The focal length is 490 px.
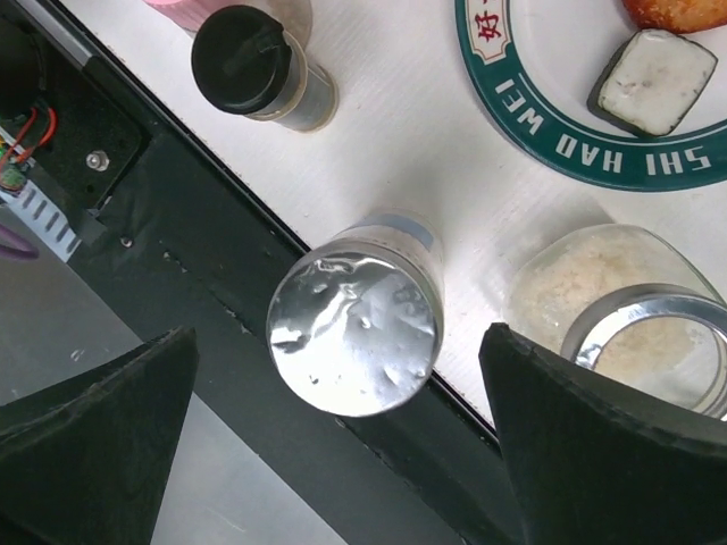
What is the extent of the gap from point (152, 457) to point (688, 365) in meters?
0.294

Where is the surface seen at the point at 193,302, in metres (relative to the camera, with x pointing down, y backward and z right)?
(0.021, -0.332, -0.117)

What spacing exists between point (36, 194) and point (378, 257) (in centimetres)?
30.2

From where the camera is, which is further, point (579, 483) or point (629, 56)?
point (629, 56)

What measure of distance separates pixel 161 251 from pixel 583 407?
30.1cm

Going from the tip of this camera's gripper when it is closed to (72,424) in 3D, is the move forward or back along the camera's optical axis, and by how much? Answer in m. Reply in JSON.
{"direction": "back", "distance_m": 0.070}

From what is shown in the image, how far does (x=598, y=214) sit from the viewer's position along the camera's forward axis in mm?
280

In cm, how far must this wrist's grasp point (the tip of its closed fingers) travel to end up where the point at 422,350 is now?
2.8

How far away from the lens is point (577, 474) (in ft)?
0.298

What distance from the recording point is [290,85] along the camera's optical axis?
7.95 inches

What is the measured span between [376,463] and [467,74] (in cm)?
25.3

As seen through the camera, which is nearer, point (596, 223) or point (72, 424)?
point (72, 424)

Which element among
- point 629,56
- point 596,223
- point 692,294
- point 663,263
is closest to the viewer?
point 692,294

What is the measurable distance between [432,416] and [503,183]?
15.4 centimetres

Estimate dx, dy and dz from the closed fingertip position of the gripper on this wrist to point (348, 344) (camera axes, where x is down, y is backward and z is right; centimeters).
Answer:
(0.4, -0.9, 0.3)

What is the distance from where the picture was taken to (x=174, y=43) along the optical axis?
0.981ft

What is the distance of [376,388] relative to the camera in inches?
6.27

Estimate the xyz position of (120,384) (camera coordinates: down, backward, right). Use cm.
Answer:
(2.3, -9.7, -4.9)

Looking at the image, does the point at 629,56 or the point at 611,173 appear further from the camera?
the point at 611,173

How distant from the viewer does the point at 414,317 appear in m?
0.155

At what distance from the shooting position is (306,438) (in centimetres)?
33.9

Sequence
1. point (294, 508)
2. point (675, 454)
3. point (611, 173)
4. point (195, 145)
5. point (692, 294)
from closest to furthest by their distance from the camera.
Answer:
point (675, 454) < point (692, 294) < point (611, 173) < point (195, 145) < point (294, 508)

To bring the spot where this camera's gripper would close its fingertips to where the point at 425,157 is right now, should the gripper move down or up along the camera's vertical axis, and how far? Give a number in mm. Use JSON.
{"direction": "up", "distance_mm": 86}

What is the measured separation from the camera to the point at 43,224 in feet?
1.114

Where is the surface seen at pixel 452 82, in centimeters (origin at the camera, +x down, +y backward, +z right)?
(-10.7, -27.9, 5.0)

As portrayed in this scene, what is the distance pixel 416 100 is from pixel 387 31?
4.2 cm

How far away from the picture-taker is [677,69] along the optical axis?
234 mm
